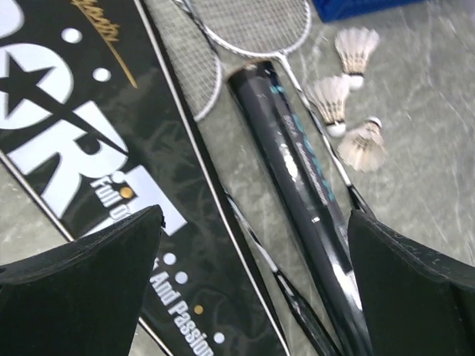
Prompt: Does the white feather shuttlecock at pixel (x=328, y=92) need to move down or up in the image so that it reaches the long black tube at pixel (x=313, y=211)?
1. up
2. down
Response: 2.

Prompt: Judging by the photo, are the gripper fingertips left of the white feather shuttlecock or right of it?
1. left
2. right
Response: 1.

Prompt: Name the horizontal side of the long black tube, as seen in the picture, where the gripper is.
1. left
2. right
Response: 1.

